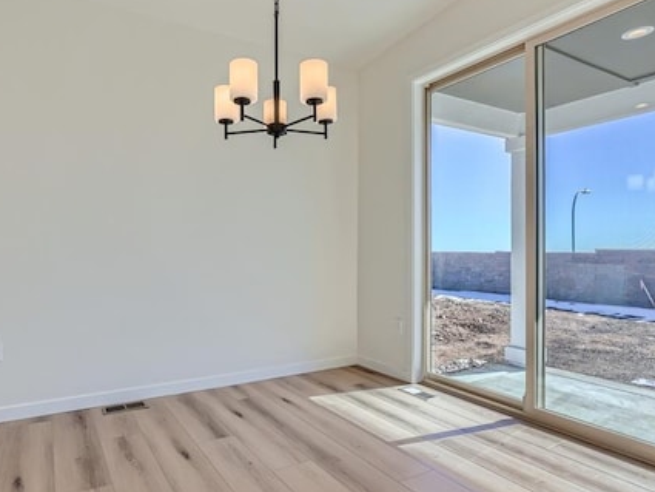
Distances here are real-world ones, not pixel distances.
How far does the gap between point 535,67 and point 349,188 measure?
171 cm

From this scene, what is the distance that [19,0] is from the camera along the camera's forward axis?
2.53 meters

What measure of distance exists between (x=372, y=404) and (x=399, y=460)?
796 mm

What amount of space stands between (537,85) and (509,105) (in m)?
0.27

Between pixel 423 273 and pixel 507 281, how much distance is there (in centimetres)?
66

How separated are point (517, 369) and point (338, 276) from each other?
159 cm

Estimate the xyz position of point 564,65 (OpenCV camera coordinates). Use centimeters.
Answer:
(142, -110, 284)

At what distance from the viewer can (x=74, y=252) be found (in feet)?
8.83

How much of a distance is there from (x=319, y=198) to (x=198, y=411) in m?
2.05

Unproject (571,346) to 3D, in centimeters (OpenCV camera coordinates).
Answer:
(145, 61, 278)

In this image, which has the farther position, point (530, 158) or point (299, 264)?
point (299, 264)

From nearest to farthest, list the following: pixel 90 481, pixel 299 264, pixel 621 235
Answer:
pixel 90 481 < pixel 621 235 < pixel 299 264

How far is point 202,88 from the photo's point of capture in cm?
324

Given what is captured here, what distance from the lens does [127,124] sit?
9.53ft

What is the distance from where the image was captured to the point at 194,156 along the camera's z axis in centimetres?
319

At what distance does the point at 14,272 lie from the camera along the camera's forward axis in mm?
2498

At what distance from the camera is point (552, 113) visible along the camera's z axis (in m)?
2.85

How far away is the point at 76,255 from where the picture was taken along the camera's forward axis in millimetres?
2698

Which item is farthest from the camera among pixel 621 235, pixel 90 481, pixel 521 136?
pixel 521 136

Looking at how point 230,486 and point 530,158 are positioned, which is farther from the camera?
point 530,158

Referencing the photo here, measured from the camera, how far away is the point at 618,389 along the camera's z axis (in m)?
2.62

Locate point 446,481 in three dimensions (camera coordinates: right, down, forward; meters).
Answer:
(0.53, 1.09, 2.04)
